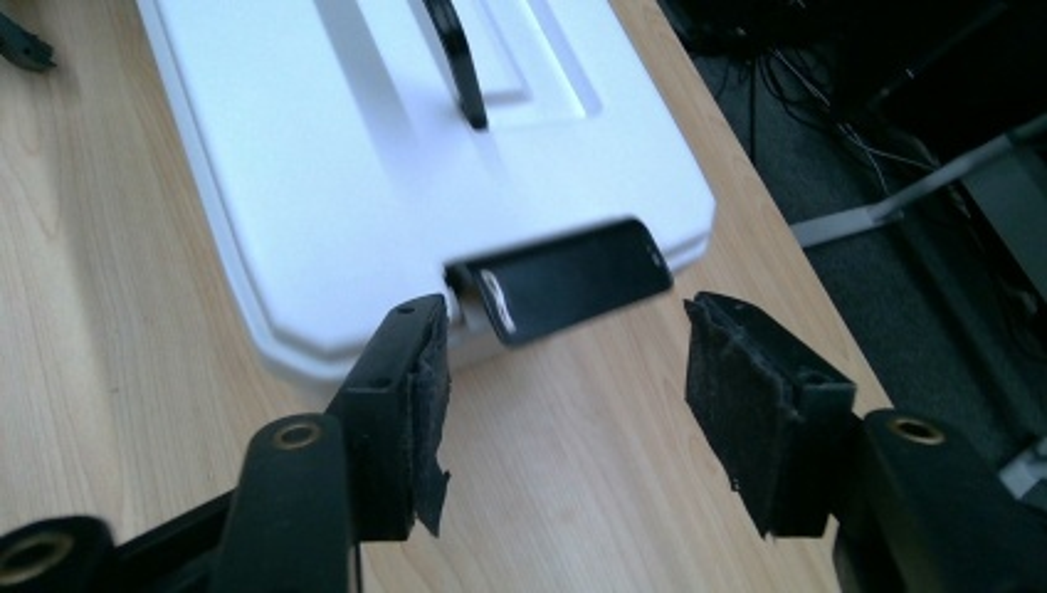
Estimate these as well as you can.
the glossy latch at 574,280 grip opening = 2.7 centimetres
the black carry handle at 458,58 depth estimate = 16.1 centimetres
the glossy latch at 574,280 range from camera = 15.6 centimetres
